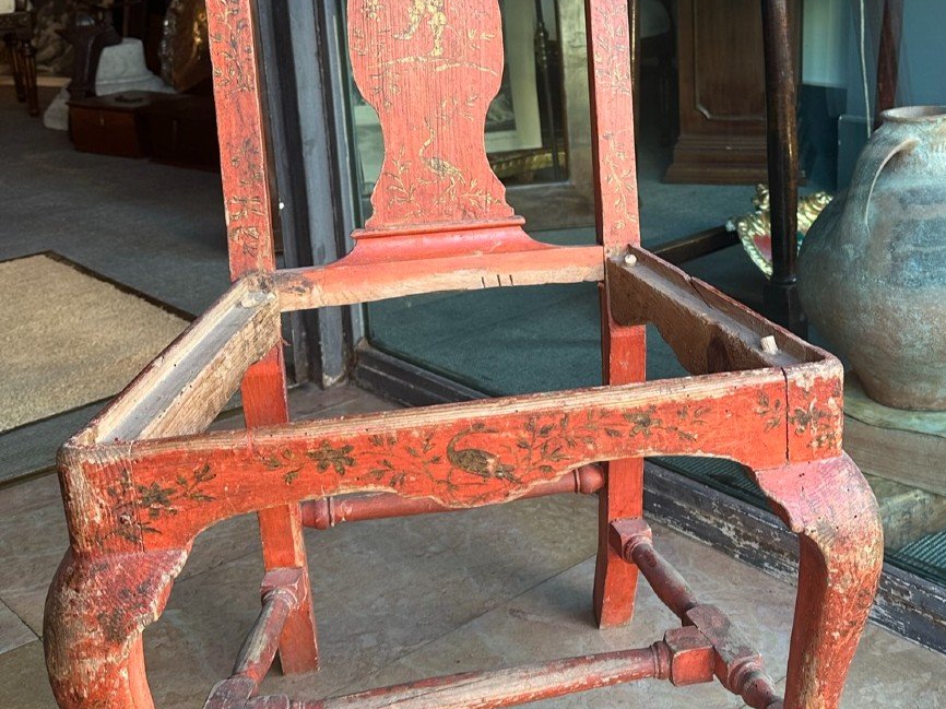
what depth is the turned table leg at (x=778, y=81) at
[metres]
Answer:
I'd estimate 2.72 meters.
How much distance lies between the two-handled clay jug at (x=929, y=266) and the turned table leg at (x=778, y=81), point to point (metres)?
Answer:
approx 0.42 meters
